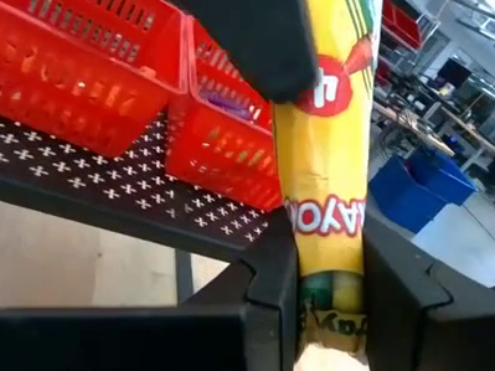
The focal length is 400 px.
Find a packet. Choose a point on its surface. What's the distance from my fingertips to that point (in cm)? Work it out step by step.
Where the fingertips would meet: pixel (319, 224), depth ≈ 10.9 cm
Packet: pixel (321, 123), depth ≈ 8.7 cm
Ahead = object depth - fingertip depth = 8.7 - 10.9 = -2.2 cm
Right of the fingertips ≈ -0.2 cm
Down from the fingertips ≈ -2.6 cm
Straight-line distance = sqrt(ahead^2 + right^2 + down^2) = sqrt((-2.2)^2 + (-0.2)^2 + (-2.6)^2) = 3.4 cm
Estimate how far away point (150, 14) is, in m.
0.300
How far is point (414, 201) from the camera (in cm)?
326.0
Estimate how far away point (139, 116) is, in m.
0.192
